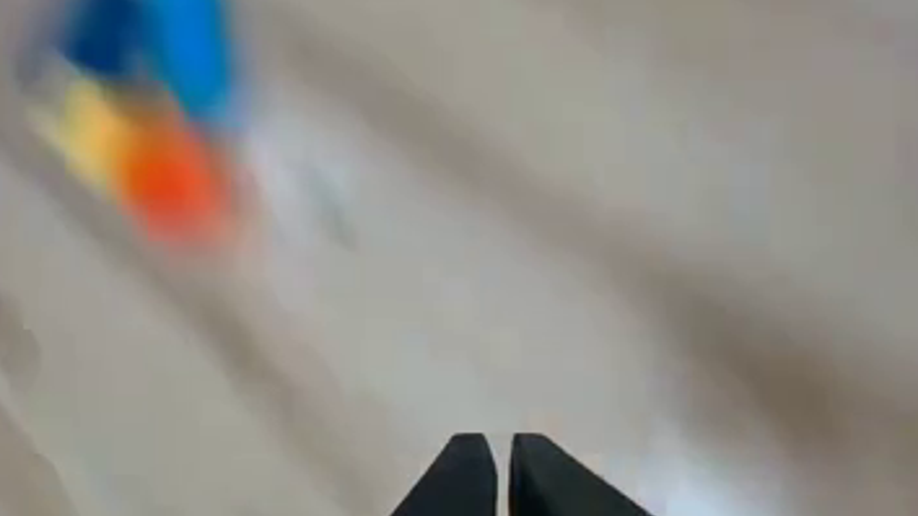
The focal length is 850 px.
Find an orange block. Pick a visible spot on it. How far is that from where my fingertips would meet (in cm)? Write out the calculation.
Where the fingertips would meet: pixel (517, 478), depth ≈ 10.9 cm
Orange block: pixel (175, 187), depth ≈ 32.3 cm
Ahead = object depth − fingertip depth = 32.3 − 10.9 = 21.4 cm
Right of the fingertips ≈ -11.0 cm
Down from the fingertips ≈ -7.5 cm
Straight-line distance = √(ahead² + right² + down²) = √(21.4² + (-11.0)² + (-7.5)²) = 25.2 cm
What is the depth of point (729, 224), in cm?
25.4
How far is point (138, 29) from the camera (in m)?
0.341
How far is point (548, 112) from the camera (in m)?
0.280
